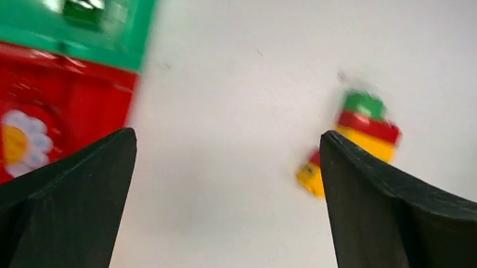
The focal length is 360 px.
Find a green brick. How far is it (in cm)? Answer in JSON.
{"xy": [360, 103], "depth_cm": 37.5}
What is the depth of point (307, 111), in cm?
39.2
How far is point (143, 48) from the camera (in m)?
0.298
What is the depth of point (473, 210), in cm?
6.9
